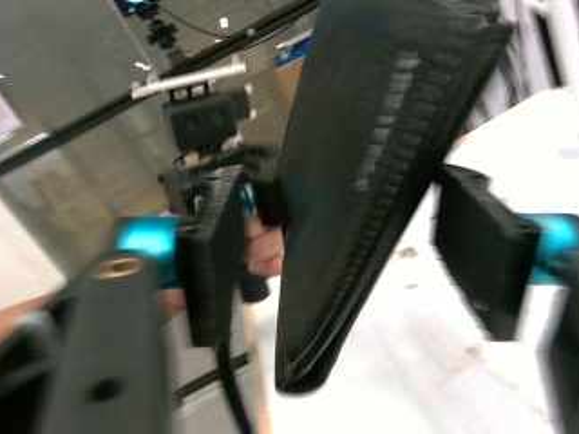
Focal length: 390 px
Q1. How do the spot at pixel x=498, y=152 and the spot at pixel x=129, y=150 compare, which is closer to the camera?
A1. spot at pixel x=498, y=152

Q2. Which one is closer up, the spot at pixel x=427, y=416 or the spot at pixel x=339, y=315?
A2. spot at pixel x=339, y=315

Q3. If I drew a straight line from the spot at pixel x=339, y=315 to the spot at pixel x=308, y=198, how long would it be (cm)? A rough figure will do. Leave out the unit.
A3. 4

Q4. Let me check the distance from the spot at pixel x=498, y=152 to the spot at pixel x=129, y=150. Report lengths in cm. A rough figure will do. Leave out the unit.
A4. 152

